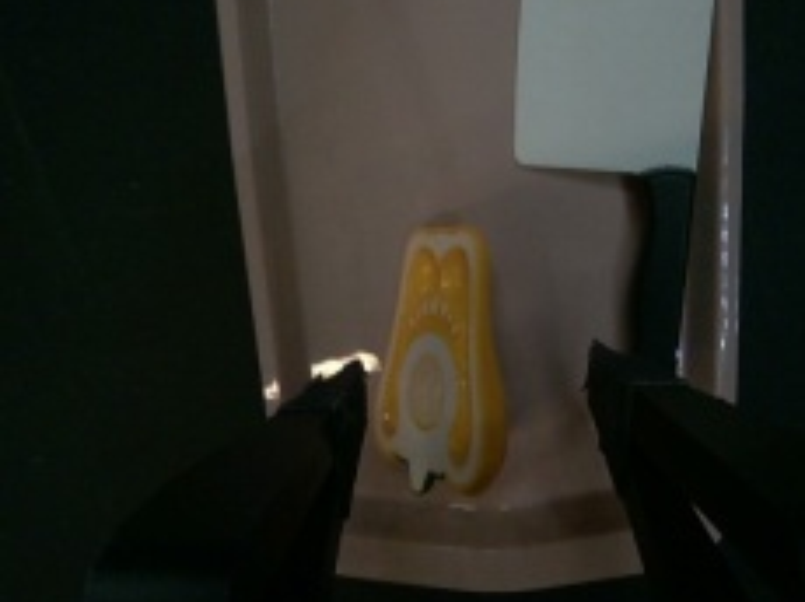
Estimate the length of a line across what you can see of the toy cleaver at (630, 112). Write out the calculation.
Physical size ≈ 5.7 cm
Edge pixels: (516, 101), (697, 119)
Apparent size = √((697 - 516)² + (119 - 101)²) = 182 px
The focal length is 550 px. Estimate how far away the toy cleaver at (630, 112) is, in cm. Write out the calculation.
Distance = focal length × physical size / apparent size = 550 × 5.7 / 182 = 17.2 cm
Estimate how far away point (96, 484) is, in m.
0.23
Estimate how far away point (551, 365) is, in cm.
19.2
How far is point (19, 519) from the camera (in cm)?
24.1
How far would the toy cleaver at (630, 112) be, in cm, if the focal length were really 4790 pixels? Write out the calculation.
Distance = focal length × physical size / apparent size = 4790 × 5.7 / 182 = 150.0 cm
